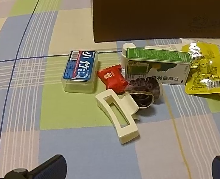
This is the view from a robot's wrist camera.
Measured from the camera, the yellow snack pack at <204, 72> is 0.39 metres away.
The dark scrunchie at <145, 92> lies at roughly 0.33 metres from the camera.
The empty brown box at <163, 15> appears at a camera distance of 0.44 metres.
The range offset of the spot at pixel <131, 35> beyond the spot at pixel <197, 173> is 0.18 metres.
